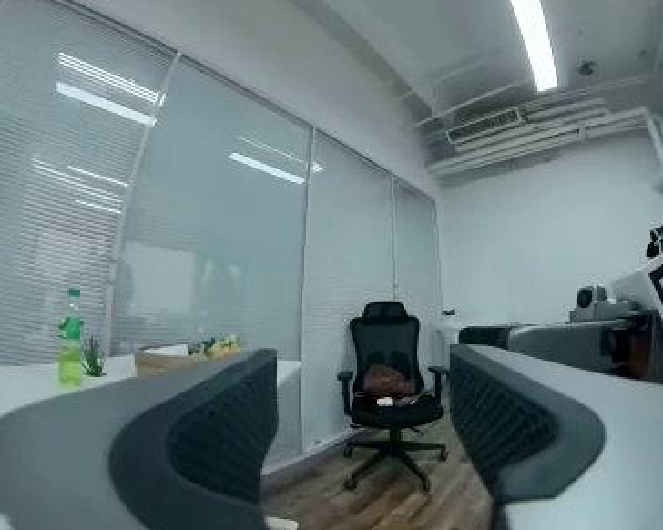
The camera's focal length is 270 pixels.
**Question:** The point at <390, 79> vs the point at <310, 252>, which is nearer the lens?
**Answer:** point at <310, 252>

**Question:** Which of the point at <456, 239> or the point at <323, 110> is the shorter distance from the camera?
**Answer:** point at <323, 110>

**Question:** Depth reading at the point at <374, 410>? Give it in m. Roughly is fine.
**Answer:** 1.4

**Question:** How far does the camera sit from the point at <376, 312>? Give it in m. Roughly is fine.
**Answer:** 2.0

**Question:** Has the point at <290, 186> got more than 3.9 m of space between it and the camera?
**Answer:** no

